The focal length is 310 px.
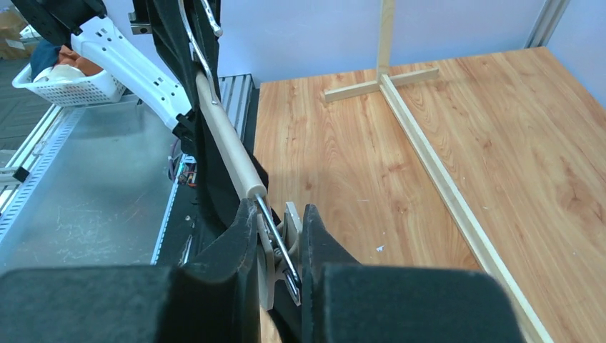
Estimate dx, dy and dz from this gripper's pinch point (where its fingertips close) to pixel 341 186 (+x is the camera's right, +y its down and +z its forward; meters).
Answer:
(0.082, 0.011, 0.424)

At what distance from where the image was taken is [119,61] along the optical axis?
0.473 meters

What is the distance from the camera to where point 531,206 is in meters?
0.495

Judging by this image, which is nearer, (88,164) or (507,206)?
(507,206)

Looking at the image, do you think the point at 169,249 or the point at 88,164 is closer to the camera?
the point at 169,249

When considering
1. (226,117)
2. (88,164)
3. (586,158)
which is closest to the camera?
(226,117)

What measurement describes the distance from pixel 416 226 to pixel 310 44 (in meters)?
0.508

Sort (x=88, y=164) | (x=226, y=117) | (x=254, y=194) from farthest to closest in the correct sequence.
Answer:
1. (x=88, y=164)
2. (x=226, y=117)
3. (x=254, y=194)

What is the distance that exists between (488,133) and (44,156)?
39.49 inches

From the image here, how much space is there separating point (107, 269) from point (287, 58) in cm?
81.7

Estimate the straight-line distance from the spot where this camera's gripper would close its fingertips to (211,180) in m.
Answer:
0.121

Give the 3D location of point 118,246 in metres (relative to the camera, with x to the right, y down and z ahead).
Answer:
(-0.331, 0.141, 0.557)

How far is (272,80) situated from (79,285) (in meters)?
0.854

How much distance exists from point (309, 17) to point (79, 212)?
0.651 m

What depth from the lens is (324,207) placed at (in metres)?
0.549

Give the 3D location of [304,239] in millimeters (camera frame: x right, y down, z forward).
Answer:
(1, 22, 97)

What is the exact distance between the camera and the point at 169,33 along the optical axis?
0.237 metres

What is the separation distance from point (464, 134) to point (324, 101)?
30.6 cm

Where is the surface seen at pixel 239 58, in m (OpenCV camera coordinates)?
(-0.157, -0.288, 0.795)

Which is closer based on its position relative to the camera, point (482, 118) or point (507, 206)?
point (507, 206)

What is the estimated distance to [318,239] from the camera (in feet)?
0.317

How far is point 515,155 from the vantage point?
22.02 inches

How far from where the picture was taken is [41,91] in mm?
785

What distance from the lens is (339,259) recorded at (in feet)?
0.267

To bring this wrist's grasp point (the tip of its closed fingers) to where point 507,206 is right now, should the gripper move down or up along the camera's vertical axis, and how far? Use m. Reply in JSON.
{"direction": "down", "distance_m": 0.041}

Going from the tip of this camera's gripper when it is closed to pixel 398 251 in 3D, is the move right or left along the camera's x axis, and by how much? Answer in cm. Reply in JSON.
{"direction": "right", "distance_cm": 16.0}

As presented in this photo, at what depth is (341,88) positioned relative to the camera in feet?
2.352
